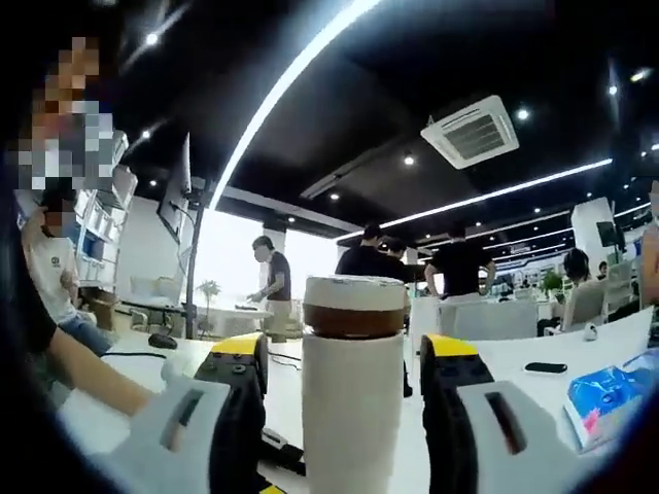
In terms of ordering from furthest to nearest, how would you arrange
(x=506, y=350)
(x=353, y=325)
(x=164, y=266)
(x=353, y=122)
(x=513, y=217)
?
(x=513, y=217), (x=164, y=266), (x=353, y=122), (x=506, y=350), (x=353, y=325)

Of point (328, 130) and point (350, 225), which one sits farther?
point (350, 225)

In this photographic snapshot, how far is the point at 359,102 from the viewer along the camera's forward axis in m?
2.018

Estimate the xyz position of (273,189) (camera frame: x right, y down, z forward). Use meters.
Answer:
(-1.244, -0.940, 3.836)

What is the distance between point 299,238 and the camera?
17.441 ft

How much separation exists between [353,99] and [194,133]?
7.094 ft

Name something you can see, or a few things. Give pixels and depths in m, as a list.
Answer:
- cup lid (353, 306): 0.101 m

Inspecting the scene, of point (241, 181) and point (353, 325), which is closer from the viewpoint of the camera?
point (353, 325)

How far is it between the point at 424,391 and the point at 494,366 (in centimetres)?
54.4

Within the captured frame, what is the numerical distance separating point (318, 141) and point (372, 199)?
1740 mm

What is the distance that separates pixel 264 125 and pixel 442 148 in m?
2.178

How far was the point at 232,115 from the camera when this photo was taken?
2.075m

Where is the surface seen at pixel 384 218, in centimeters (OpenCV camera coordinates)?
(100.5, -49.4, 486.6)

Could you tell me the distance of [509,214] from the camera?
404.5 centimetres

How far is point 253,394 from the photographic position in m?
0.062

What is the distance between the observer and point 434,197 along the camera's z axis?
3785 mm

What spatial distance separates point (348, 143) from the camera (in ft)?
8.771

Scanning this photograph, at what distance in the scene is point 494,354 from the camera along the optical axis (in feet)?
1.587
